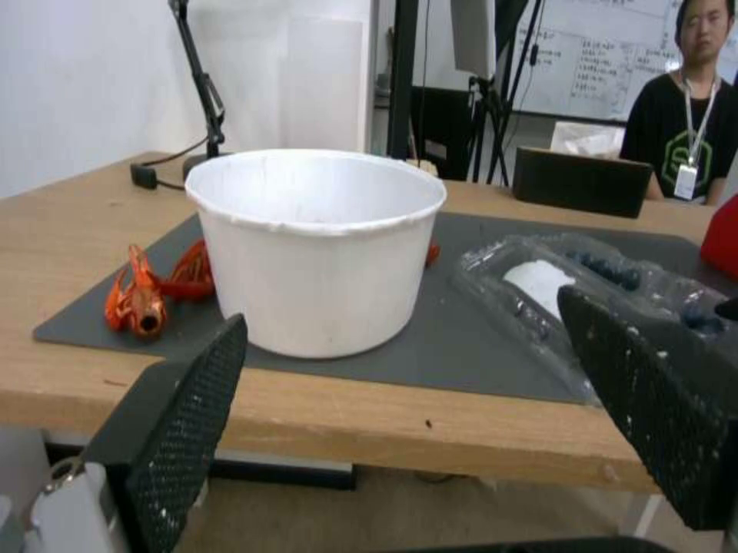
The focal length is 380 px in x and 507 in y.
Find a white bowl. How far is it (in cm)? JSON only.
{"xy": [316, 233], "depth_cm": 23.8}
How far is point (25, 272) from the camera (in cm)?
38.2
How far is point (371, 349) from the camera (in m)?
0.310
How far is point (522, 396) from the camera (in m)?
0.275
